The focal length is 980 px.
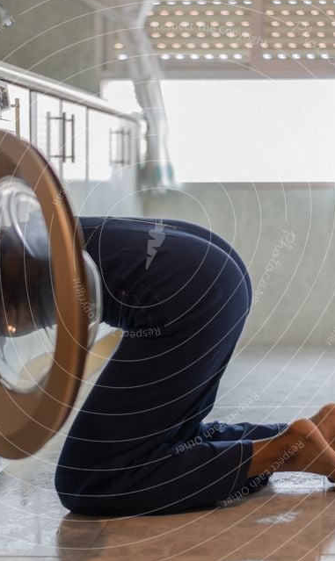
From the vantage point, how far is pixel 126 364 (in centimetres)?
168

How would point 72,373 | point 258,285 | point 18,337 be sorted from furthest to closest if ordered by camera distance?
1. point 258,285
2. point 18,337
3. point 72,373

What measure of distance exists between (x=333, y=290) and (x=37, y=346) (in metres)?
2.28

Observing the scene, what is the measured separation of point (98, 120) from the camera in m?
3.18

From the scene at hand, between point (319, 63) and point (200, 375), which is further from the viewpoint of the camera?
point (319, 63)

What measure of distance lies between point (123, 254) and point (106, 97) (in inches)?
86.5

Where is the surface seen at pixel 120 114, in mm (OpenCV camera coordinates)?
(-169, -591, 3469)

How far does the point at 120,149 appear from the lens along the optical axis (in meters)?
3.58

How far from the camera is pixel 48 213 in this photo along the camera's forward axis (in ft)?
4.00

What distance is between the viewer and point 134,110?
12.1 feet

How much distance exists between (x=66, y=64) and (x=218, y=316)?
7.37ft

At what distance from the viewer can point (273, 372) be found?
2.98 meters

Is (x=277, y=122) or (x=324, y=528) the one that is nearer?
(x=324, y=528)

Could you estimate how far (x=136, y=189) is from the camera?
12.2 feet

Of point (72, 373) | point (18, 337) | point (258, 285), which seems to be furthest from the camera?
point (258, 285)

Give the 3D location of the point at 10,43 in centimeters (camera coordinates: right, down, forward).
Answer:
(-59, -89, 365)

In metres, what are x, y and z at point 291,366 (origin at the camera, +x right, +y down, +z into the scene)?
(0.39, 0.27, 3.08)

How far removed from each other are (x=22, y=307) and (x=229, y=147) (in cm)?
250

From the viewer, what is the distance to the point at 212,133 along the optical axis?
3.91m

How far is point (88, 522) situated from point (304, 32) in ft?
8.20

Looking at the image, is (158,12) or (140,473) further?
(158,12)

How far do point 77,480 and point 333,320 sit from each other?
2.07 m

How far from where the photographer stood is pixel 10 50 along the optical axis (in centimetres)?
364
